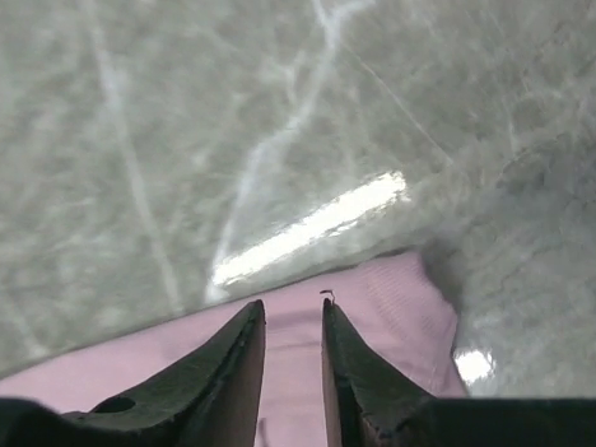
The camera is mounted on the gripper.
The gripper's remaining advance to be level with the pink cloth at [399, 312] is 33 mm.
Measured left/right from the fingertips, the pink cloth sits 42 mm to the right.
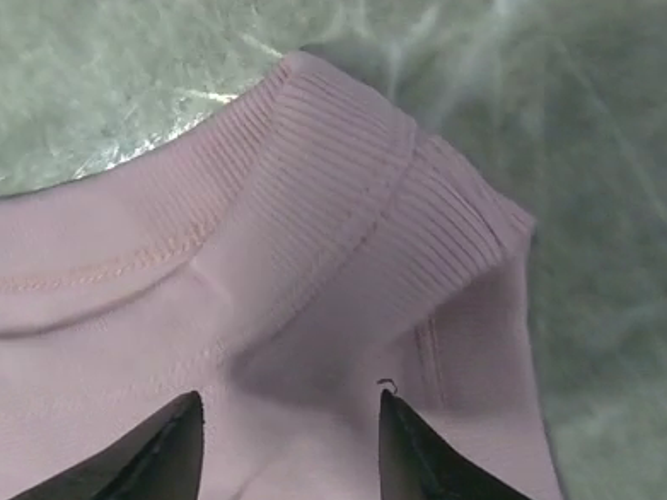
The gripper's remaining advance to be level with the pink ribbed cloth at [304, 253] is 23 mm.
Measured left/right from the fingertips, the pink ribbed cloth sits 3 mm to the right.
